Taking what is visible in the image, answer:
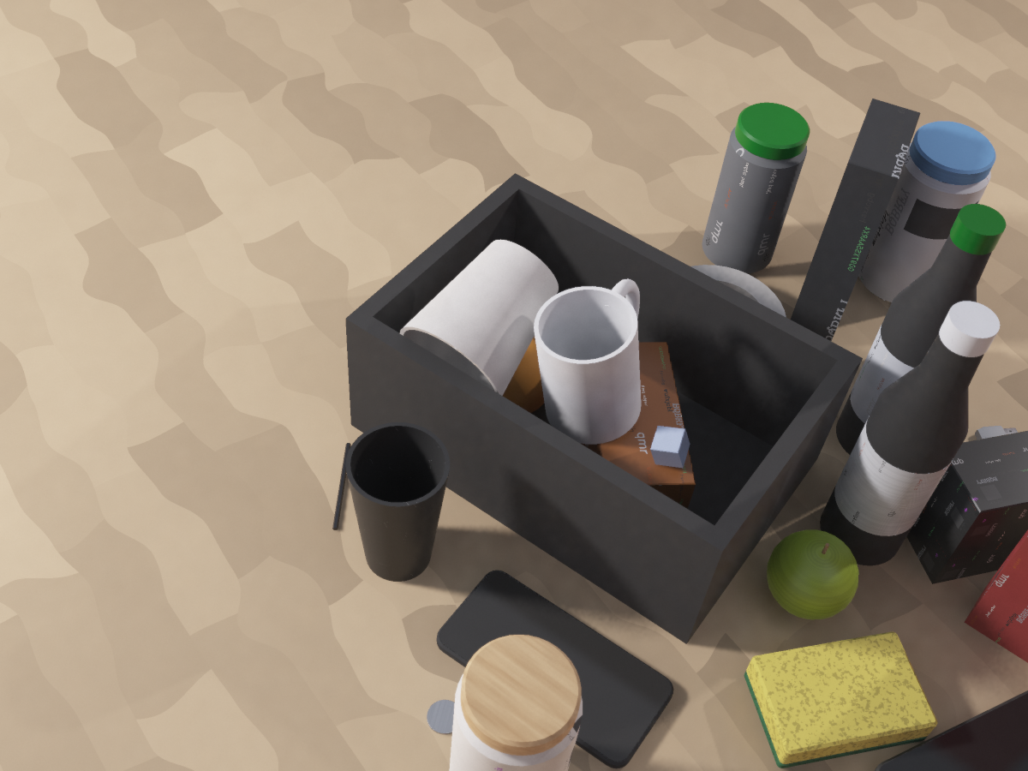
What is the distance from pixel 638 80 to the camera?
48.22 inches

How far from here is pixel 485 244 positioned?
0.924m

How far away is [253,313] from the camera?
0.984 meters

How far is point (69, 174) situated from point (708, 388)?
1.960 feet

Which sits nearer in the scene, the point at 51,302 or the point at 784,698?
the point at 784,698

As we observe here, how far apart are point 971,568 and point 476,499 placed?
35.8 cm

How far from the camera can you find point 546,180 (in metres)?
1.116

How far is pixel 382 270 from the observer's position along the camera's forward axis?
102.6 centimetres

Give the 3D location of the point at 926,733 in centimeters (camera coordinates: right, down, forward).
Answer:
(26.7, 22.5, 77.7)

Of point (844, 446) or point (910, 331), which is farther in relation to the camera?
point (844, 446)

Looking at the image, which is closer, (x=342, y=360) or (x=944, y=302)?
(x=944, y=302)

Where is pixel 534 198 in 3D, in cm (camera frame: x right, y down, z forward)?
(1.6, -14.3, 92.0)

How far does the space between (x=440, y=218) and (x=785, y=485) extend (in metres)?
0.410

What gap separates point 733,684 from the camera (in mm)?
804

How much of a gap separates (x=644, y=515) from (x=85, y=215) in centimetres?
58.5

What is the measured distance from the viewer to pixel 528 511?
838mm

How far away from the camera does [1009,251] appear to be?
3.606ft

